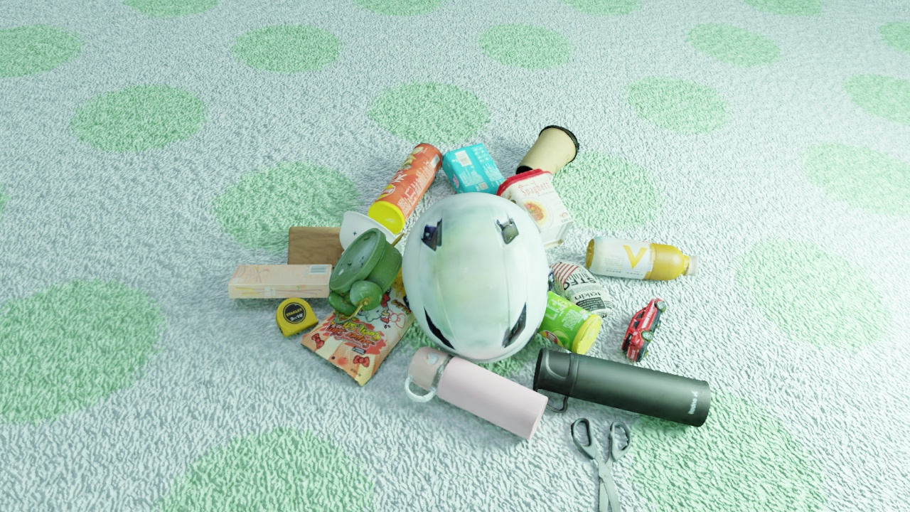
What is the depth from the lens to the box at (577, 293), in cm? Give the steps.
Edges: (550, 266), (612, 306)
Actual size across the line of sight ≈ 12.2 cm
Size in the image = sqrt((612 - 550)^2 + (306 - 266)^2) = 74 px
Focal length ≈ 650 px
Depth = focal length * actual size / size in the image = 650 * 12.2 / 74 = 107.2 cm
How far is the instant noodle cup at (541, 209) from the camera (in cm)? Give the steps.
Edges: (507, 178), (563, 240)
Actual size across the line of sight ≈ 15.3 cm
Size in the image = sqrt((563 - 507)^2 + (240 - 178)^2) = 84 px
Depth = focal length * actual size / size in the image = 650 * 15.3 / 84 = 118.4 cm
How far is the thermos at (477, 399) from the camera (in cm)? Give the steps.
Edges: (407, 369), (542, 415)
Actual size across the line of sight ≈ 20.2 cm
Size in the image = sqrt((542 - 407)^2 + (415 - 369)^2) = 143 px
Depth = focal length * actual size / size in the image = 650 * 20.2 / 143 = 91.8 cm
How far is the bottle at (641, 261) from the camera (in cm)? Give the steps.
Edges: (586, 254), (696, 266)
Actual size across the line of sight ≈ 19.5 cm
Size in the image = sqrt((696 - 586)^2 + (266 - 254)^2) = 111 px
Depth = focal length * actual size / size in the image = 650 * 19.5 / 111 = 114.2 cm
